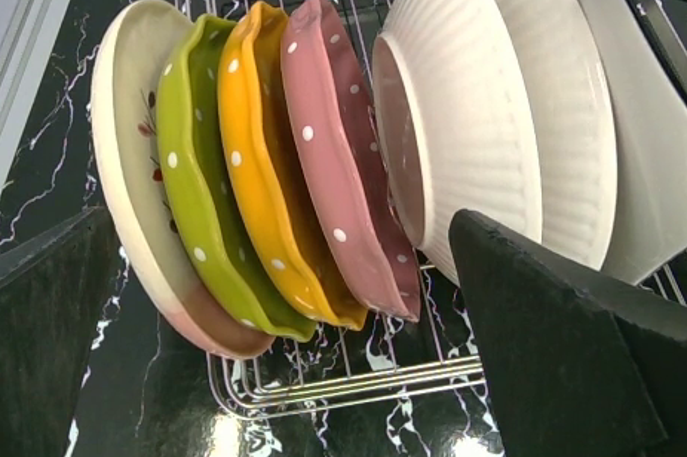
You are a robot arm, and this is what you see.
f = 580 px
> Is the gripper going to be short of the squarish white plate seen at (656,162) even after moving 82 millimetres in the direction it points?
no
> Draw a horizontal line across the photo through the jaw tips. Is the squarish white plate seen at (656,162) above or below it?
above
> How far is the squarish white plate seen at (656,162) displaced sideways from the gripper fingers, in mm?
137 to the right
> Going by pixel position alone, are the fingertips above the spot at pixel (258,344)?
yes
